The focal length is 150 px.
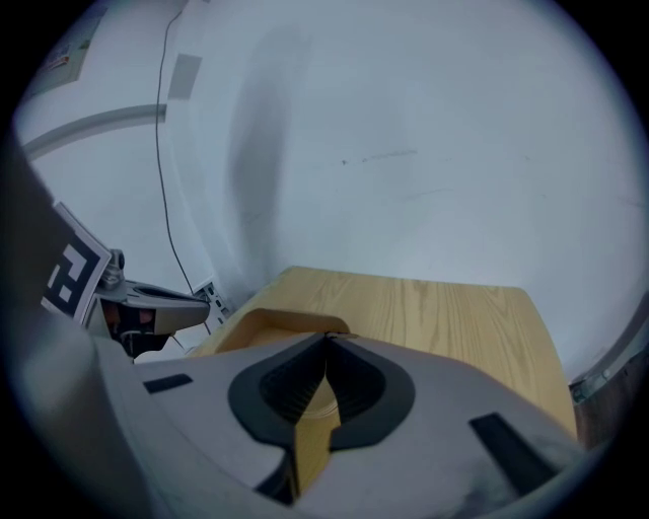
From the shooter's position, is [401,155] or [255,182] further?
[255,182]

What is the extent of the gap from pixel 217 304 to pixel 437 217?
2.843 feet

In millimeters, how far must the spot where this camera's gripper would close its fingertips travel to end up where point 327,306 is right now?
181

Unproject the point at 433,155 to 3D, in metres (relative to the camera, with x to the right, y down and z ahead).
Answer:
(0.168, -0.159, 0.183)

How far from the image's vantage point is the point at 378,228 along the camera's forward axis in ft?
0.929

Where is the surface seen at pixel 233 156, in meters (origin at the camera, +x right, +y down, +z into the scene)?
(-0.271, -0.299, 0.364)

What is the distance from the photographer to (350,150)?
23.9 cm

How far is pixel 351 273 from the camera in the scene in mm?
361

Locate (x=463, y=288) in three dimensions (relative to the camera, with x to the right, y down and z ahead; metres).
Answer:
(0.268, 0.060, 0.234)

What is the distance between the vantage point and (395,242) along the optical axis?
27.9 cm

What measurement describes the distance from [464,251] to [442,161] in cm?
16.0

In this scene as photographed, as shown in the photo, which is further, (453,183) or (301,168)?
(301,168)

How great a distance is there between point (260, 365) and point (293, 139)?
1.213ft

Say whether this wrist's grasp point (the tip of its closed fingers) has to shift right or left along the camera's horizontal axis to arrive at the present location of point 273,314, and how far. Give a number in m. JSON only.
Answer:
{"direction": "left", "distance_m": 0.075}

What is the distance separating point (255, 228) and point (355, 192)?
1.112ft

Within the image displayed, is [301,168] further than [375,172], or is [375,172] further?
[301,168]

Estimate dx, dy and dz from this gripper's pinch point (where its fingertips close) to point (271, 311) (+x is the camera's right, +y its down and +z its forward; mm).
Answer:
(-77, 31, 116)

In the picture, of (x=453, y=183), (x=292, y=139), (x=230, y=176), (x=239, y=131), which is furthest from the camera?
(x=230, y=176)

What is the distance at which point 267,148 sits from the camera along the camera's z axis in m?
0.308

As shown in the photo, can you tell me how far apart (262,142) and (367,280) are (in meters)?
0.413

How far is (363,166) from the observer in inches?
9.58

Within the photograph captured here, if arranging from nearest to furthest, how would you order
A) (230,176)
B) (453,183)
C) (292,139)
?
(453,183) → (292,139) → (230,176)

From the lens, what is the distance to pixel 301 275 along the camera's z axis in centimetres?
39.7

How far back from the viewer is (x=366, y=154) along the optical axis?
23.1cm

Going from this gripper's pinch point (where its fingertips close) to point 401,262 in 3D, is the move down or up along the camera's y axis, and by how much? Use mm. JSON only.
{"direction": "up", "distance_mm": 44}

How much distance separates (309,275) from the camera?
0.389 metres

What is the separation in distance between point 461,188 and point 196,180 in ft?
2.696
